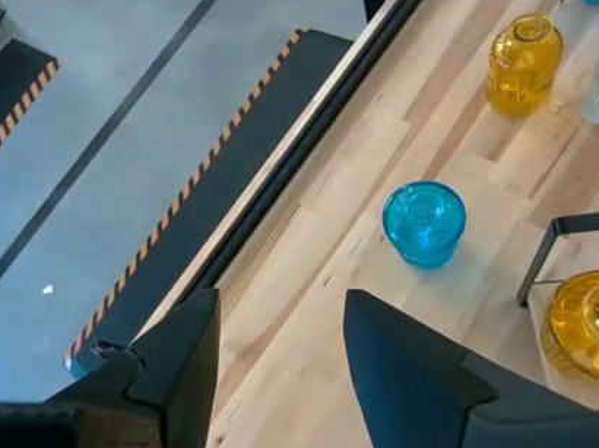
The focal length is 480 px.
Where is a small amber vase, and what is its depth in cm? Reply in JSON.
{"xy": [526, 50], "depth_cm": 42.9}
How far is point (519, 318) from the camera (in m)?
0.428
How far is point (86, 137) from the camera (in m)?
2.026
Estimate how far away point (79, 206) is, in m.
1.893
